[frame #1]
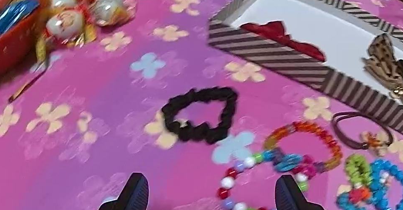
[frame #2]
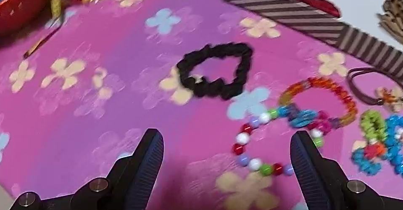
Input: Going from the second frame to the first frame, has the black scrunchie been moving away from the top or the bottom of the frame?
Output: The top
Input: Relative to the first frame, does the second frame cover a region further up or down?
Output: Down
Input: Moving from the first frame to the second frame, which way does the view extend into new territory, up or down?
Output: Down
